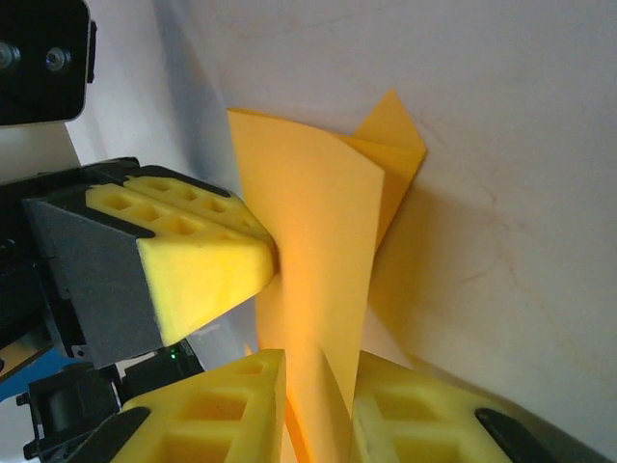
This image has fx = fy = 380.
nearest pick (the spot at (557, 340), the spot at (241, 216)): The spot at (557, 340).
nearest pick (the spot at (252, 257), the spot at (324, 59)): The spot at (324, 59).
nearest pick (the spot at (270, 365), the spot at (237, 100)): The spot at (270, 365).
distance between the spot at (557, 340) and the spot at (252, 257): 3 inches.
